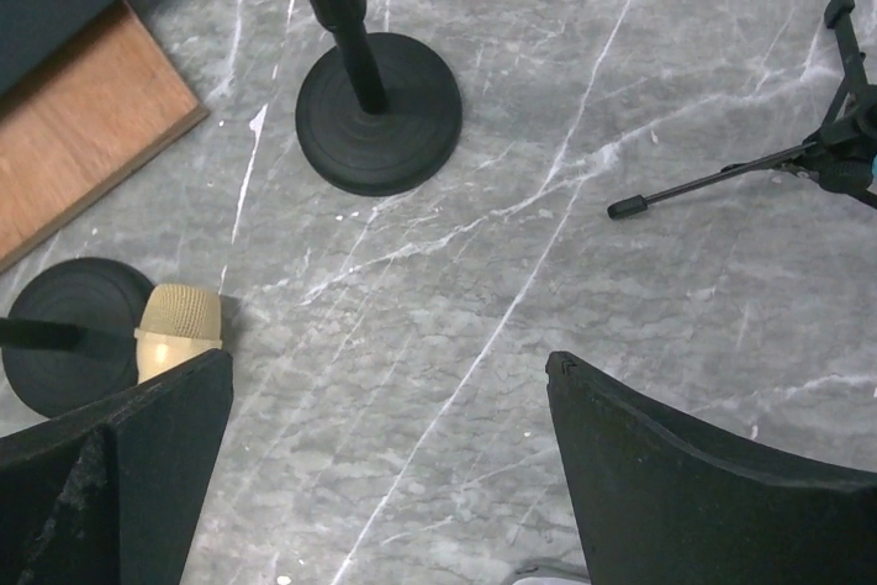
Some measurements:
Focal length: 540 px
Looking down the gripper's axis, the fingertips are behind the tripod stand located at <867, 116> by 15.0 cm.
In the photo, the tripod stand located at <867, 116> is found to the right of the gripper.
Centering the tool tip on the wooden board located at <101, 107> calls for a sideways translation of 20.6 cm to the left.
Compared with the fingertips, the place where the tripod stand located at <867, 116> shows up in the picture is higher.
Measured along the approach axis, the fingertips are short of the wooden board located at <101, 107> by 25.2 cm.
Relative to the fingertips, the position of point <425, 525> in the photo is lower.
